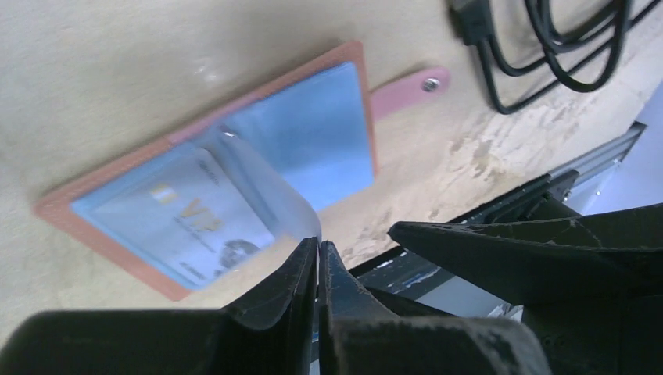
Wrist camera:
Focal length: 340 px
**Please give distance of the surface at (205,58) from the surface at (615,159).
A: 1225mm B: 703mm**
B

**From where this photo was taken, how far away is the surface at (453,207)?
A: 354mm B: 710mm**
A

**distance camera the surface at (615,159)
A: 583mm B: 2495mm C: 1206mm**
A

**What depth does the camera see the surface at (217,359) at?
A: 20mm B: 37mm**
B

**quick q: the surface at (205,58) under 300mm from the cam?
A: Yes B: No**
A

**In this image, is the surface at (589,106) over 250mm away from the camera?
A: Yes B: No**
A

